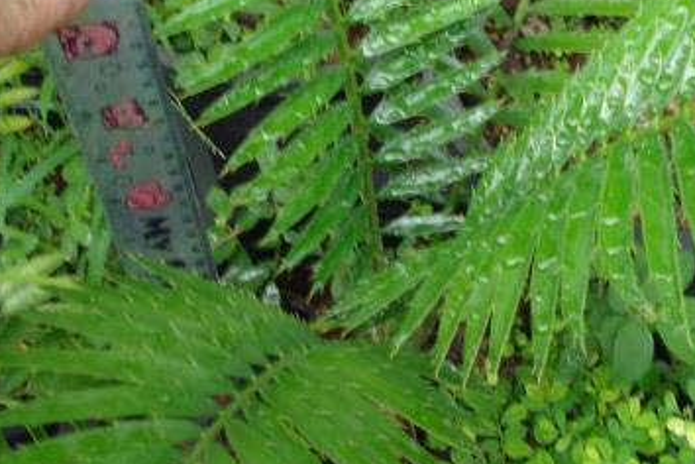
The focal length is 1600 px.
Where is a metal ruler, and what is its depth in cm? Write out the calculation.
Position in the image: (134, 134)
Opposite edges: (89, 4), (181, 266)
Apparent size = √((181 − 89)² + (266 − 4)²) = 278 px
True size ≈ 8.7 cm
Depth = focal length × true size ÷ apparent size = 1600 × 8.7 ÷ 278 = 50.1 cm
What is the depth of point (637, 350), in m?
0.500
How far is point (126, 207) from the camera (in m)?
0.513
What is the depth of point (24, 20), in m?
0.420
